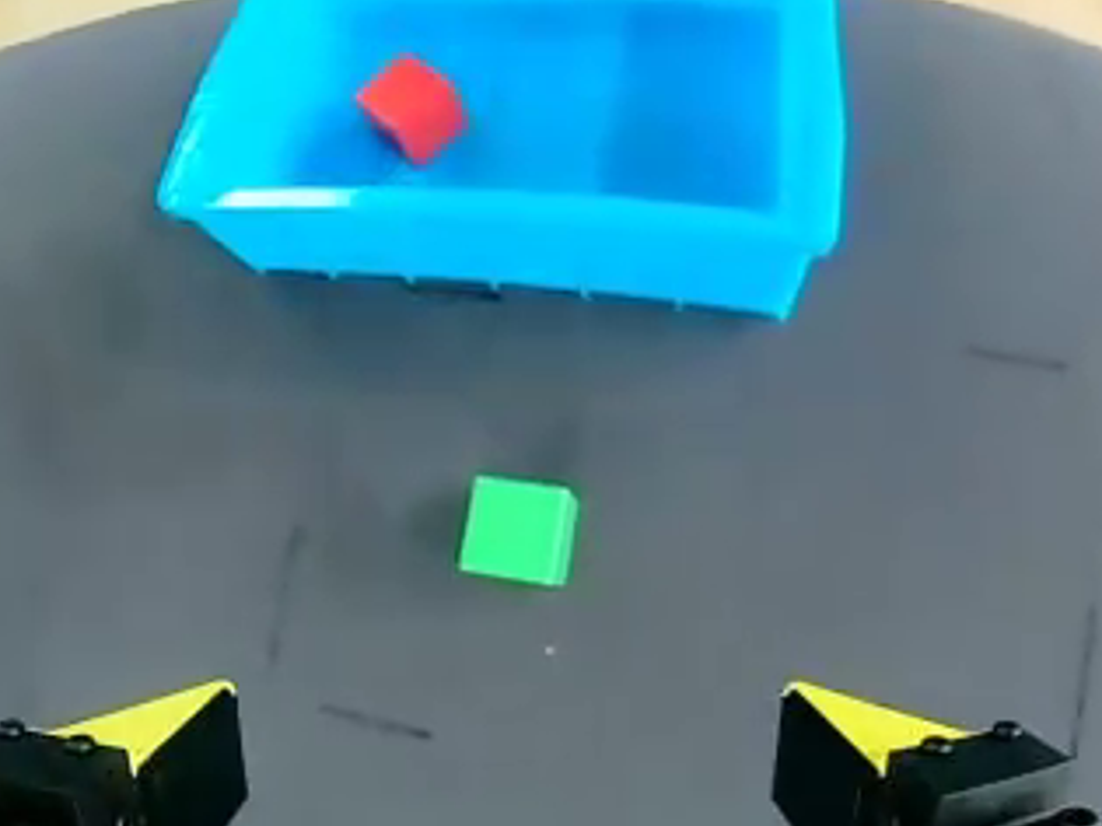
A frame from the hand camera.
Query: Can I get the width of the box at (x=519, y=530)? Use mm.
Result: 36 mm
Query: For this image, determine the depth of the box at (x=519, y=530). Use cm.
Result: 22.6 cm
